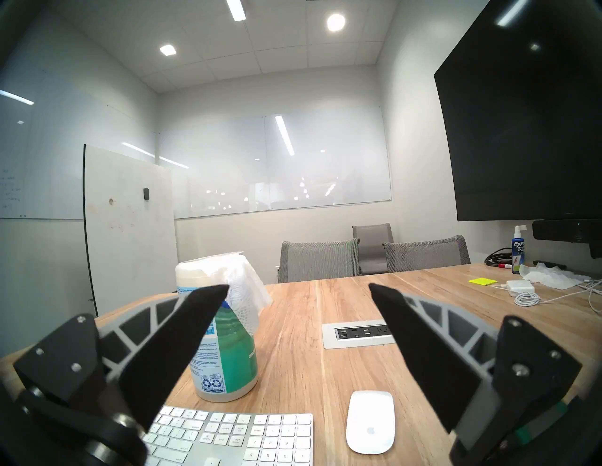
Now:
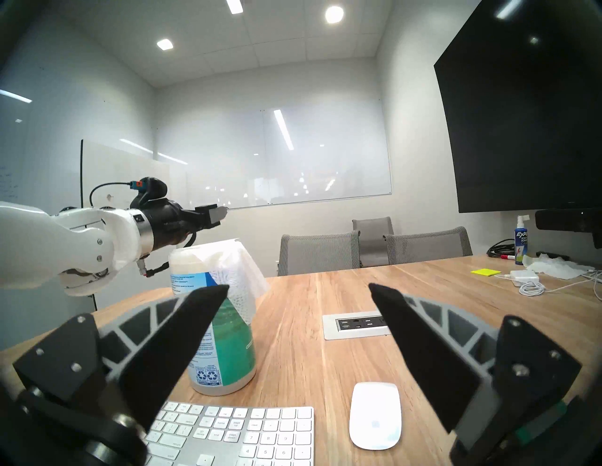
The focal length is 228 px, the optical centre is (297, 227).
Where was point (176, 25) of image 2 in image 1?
[180, 31]
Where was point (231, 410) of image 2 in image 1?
[235, 416]
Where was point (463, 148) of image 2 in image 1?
[462, 158]
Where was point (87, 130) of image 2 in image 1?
[90, 134]
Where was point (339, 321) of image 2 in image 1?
[338, 330]
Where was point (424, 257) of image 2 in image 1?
[422, 265]
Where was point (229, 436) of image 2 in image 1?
[233, 441]
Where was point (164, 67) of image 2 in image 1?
[167, 73]
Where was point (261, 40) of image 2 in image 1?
[264, 46]
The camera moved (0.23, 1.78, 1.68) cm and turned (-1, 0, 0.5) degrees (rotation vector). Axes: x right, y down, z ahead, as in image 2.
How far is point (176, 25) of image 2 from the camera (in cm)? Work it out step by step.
Same point in image 1: (180, 31)
Lens distortion: too large to triangulate
Depth by eye ≈ 185.3 cm
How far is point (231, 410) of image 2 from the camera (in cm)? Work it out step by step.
Same point in image 1: (235, 416)
Lens distortion: too large to triangulate
Depth by eye ≈ 25.5 cm
